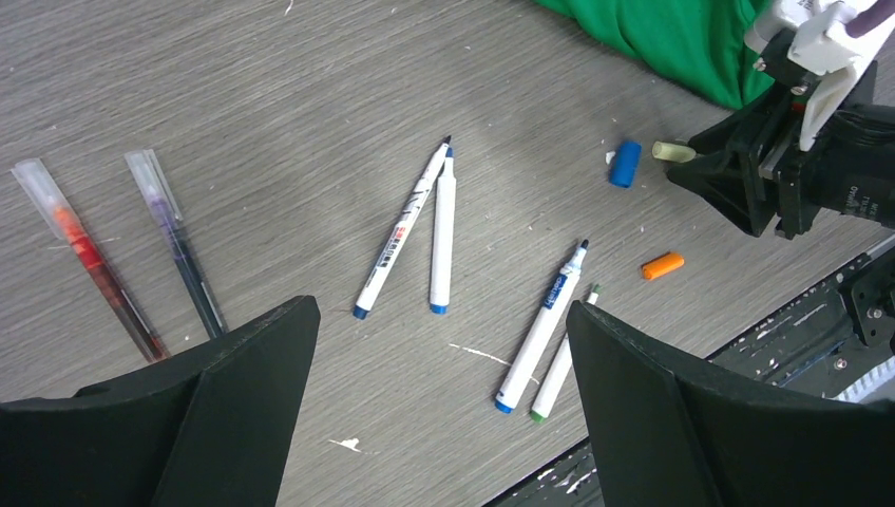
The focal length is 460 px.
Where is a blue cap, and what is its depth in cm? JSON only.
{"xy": [623, 173], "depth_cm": 33.7}
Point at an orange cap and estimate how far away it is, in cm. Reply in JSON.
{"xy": [657, 268], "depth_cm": 35.1}
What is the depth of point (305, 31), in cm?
28.0
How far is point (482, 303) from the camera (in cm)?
32.7
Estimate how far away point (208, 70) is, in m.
0.27
